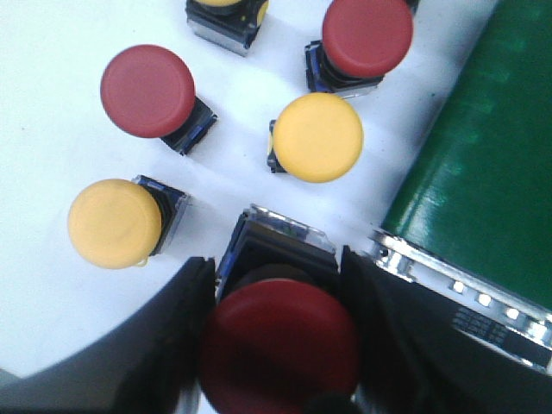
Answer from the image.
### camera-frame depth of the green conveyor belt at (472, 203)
18 cm

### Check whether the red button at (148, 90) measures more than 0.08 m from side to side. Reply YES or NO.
NO

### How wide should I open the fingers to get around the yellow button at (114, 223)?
4 cm

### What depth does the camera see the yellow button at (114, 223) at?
18 cm

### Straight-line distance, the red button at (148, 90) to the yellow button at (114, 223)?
6 cm

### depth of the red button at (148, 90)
17 cm

